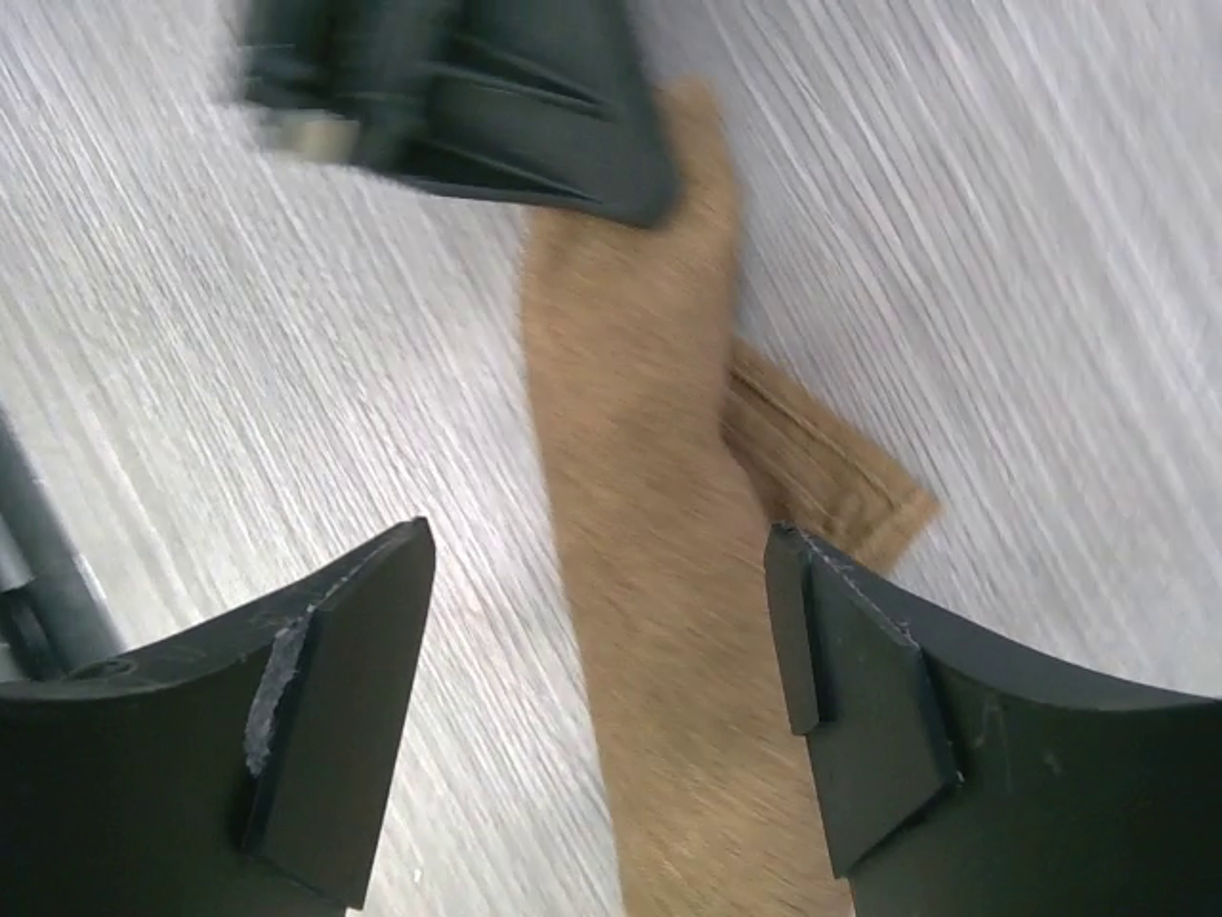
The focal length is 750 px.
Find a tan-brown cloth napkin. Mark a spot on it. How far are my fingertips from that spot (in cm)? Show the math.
Where the fingertips would meet: at (599, 548), depth ≈ 14.9 cm
Tan-brown cloth napkin: at (646, 386), depth ≈ 18.4 cm
Ahead = object depth − fingertip depth = 18.4 − 14.9 = 3.5 cm
Right of the fingertips ≈ 1.1 cm
Down from the fingertips ≈ -3.5 cm
Distance = √(ahead² + right² + down²) = √(3.5² + 1.1² + (-3.5)²) = 5.1 cm
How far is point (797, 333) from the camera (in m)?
0.213
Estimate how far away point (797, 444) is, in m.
0.215
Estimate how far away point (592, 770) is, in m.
0.231
